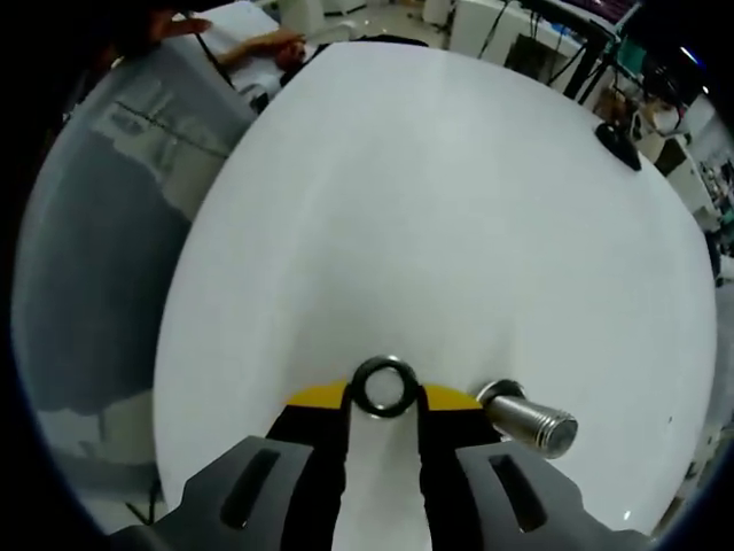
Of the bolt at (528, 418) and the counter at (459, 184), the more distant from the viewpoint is the counter.
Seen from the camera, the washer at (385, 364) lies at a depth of 124mm.
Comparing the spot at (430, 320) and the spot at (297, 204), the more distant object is the spot at (297, 204).
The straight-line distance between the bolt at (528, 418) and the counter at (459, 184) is 149mm.
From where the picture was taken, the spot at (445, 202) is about 151mm away.
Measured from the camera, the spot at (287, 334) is 131mm away.
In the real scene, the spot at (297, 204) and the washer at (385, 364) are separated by 116mm, point to point.
